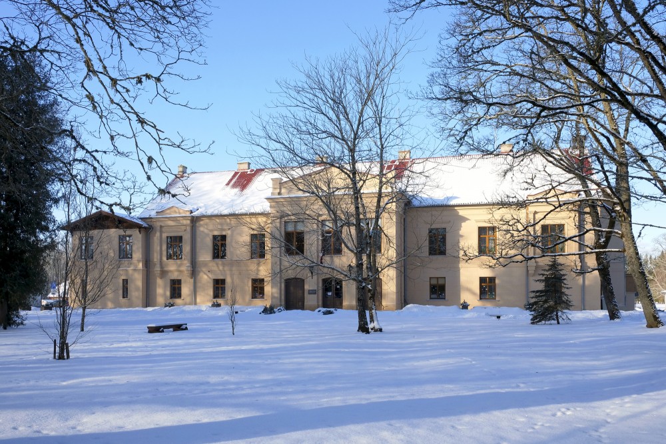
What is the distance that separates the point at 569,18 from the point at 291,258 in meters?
31.4

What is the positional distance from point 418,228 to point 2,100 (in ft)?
106

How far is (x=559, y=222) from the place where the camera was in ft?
115

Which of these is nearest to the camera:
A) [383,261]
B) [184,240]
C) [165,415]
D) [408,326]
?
[165,415]

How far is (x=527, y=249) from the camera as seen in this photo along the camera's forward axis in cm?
3406

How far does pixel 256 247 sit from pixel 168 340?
2057 centimetres

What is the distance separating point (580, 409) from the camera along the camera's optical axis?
8234mm

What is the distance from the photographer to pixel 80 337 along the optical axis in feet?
68.6

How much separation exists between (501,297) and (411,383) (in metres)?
27.3

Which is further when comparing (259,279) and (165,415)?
(259,279)

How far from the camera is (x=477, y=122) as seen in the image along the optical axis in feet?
34.1

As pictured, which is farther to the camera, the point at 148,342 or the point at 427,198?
the point at 427,198

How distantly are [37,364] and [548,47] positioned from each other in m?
12.7

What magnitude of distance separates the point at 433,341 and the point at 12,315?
1979 centimetres

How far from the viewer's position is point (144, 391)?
9961mm

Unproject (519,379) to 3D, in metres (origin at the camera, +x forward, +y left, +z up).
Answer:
(10.62, -3.40, -2.87)

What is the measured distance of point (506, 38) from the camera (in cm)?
965

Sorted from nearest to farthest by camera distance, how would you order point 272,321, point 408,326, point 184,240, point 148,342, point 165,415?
point 165,415 → point 148,342 → point 408,326 → point 272,321 → point 184,240

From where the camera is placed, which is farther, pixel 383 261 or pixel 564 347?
pixel 383 261

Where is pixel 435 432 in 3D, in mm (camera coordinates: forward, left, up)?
(7117, -1247, -2568)

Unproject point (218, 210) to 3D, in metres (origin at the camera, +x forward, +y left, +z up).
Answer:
(41.22, 8.07, 0.85)

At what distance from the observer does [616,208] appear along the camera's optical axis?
2056 cm

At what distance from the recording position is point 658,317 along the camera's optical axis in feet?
62.2
